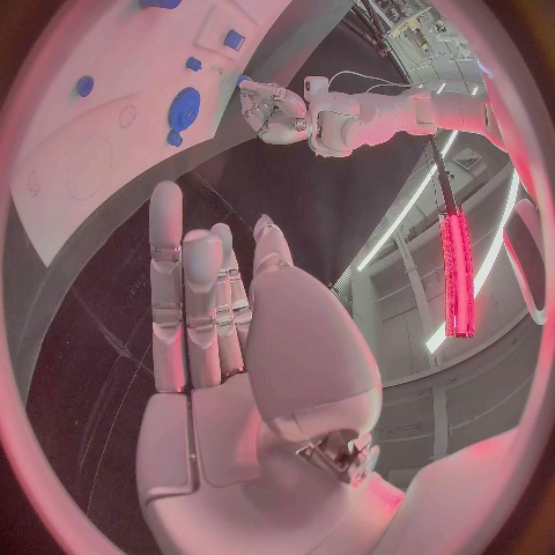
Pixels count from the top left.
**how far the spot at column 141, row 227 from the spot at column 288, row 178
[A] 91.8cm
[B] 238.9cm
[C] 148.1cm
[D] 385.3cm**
A

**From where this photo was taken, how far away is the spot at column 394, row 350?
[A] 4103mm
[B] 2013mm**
B

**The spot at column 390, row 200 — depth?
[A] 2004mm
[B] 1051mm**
B

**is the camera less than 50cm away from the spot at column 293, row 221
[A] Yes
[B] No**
B

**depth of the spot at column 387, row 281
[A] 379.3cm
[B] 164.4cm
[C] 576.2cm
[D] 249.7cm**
D

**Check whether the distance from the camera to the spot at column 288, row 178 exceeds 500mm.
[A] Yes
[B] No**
A

